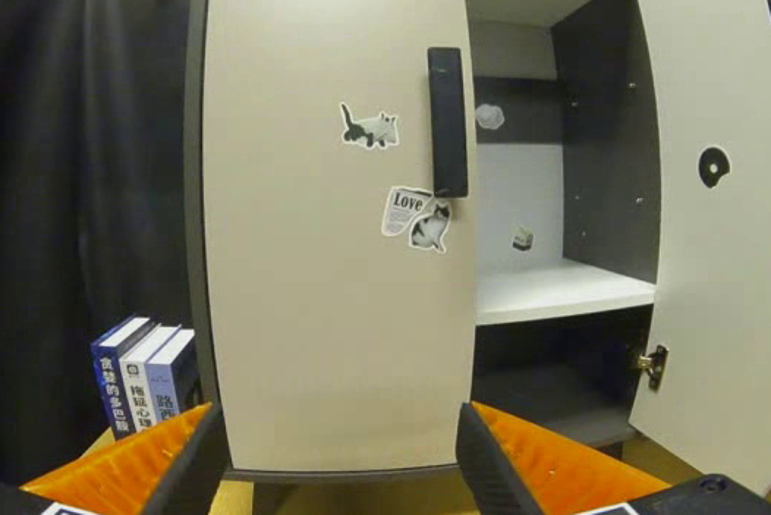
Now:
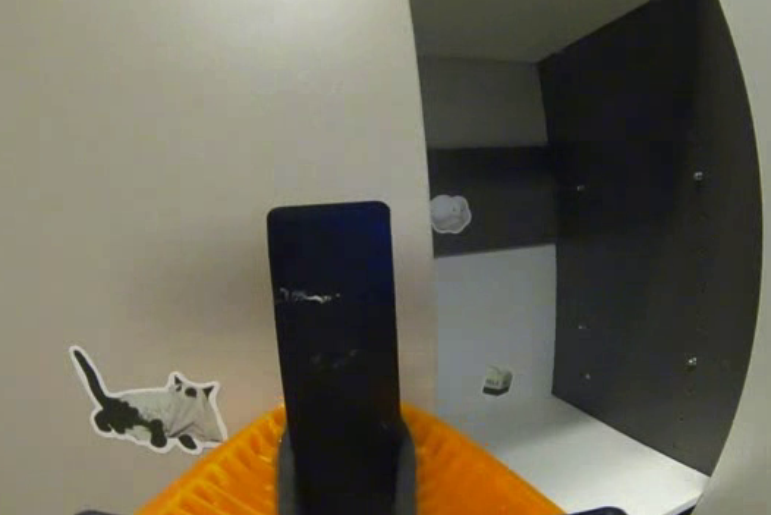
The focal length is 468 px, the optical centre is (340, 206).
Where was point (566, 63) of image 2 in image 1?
[565, 27]
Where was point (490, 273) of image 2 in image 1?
[519, 160]
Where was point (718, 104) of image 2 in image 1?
[637, 46]
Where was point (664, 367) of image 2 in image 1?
[624, 209]
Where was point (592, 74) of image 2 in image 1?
[581, 35]
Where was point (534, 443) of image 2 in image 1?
[545, 270]
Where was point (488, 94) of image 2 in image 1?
[519, 47]
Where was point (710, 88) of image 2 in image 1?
[634, 38]
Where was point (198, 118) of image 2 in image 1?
[397, 29]
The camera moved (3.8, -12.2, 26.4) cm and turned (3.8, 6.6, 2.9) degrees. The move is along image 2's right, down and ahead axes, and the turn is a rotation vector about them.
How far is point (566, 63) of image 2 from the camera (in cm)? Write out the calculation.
Same point in image 1: (565, 27)
Lens distortion: too large to triangulate
Depth ~ 39.8 cm
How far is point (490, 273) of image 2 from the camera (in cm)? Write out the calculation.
Same point in image 1: (519, 160)
Lens distortion: too large to triangulate
Depth ~ 45.2 cm
